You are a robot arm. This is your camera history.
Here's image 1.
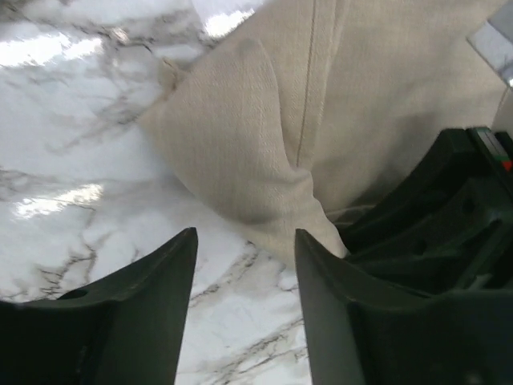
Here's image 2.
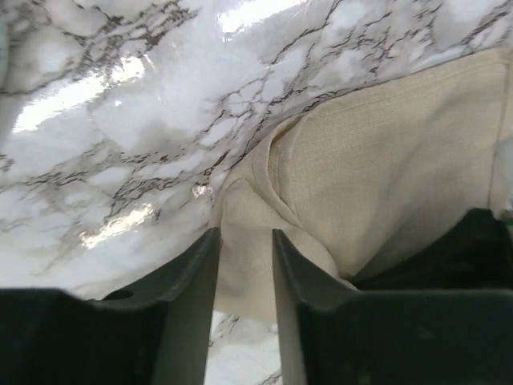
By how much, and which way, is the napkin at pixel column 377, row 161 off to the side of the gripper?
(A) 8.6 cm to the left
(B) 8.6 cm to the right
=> B
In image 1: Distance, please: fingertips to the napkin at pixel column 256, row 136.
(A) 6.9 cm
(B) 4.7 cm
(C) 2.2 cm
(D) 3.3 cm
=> B
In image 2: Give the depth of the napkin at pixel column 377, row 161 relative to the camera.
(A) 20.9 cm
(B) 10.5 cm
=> A
